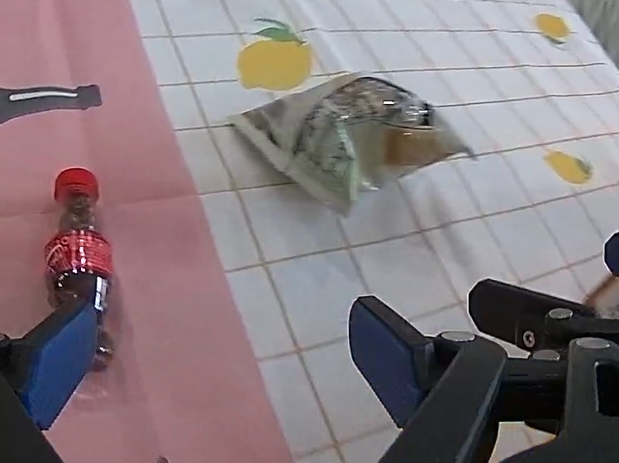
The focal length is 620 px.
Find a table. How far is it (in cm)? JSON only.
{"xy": [384, 24], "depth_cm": 48.5}
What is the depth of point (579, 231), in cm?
36.8
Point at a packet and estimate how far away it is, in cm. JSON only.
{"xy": [344, 136], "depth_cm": 30.1}
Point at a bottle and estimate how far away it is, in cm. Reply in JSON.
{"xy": [76, 251], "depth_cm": 26.0}
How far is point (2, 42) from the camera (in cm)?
38.4
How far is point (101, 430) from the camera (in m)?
0.236
